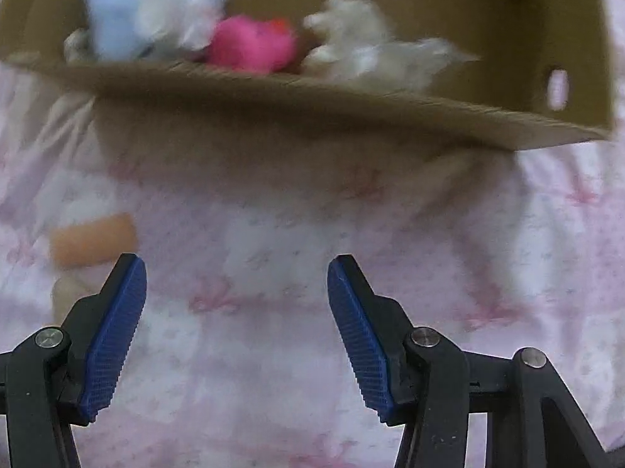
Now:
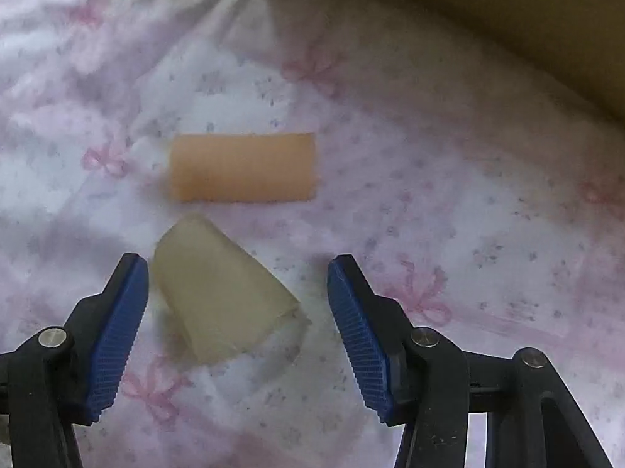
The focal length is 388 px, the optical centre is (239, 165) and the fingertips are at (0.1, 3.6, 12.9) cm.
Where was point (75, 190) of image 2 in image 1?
[6, 277]
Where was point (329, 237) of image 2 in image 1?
[149, 272]
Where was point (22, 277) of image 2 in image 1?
out of view
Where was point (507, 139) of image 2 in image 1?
[258, 179]
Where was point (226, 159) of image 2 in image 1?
[84, 239]
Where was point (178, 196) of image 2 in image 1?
[62, 268]
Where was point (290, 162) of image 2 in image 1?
[119, 232]
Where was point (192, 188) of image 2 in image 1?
[69, 261]
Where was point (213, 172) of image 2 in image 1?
[79, 249]
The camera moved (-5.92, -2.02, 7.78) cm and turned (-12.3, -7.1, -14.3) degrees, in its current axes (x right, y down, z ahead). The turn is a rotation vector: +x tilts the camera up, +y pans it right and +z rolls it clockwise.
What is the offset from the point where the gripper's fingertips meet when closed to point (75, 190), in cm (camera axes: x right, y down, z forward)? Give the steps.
Same point in image 1: (6, 277)
Lens distortion: too large to triangulate
Estimated depth ≈ 14.8 cm
Right of the camera ≈ -6.7 cm
Down from the camera ≈ 1.0 cm
Offset = (right, down, depth) − fingertips = (-6.7, 1.0, 14.8) − (0.1, 3.6, 12.9) = (-6.8, -2.6, 1.9) cm
Would closing now pinch that exact spot? no
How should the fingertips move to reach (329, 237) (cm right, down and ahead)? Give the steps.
Same point in image 1: (149, 272)
Lens distortion: small
Without the rotation = (149, 272) rotated by (12.3, 7.1, 14.3) degrees = (188, 167)
Shift in x = 188 − 329 = -141 px
Pixels from centre = 188 − 239 = -51 px
Depth = (focal length × move right − pixels from centre × move ahead) ÷ shift = (388 × (-5.92) − (-51) × 7.78) ÷ (-141) = (-2296.96 − (-396.78)) ÷ (-141) = -1900.18 ÷ (-141) = 13.5 cm
Right of the camera ≈ 3.3 cm
Down from the camera ≈ 2.6 cm
Offset = (right, down, depth) − fingertips = (3.3, 2.6, 13.5) − (0.1, 3.6, 12.9) = (3.2, -1.0, 0.6) cm
Would closing now pinch that exact spot? maybe
